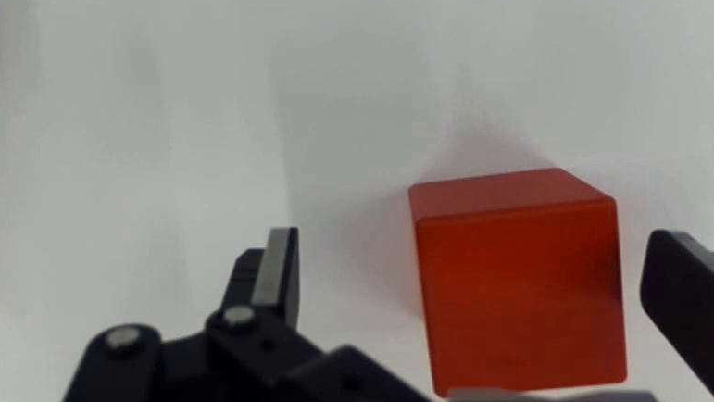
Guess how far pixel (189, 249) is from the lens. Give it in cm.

21.7 cm.

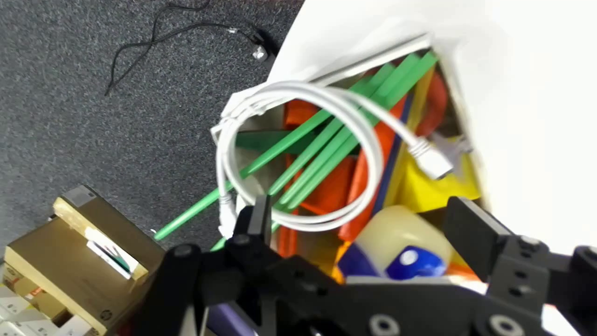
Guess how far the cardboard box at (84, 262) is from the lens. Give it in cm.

161.7 cm.

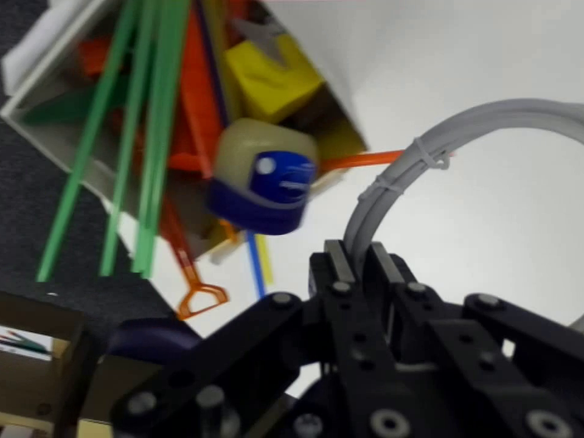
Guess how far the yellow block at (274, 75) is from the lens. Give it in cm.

26.8 cm.

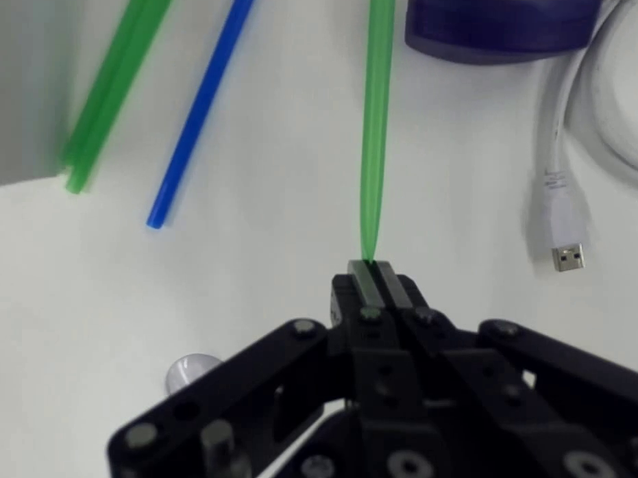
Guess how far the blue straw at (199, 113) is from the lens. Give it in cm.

23.3 cm.

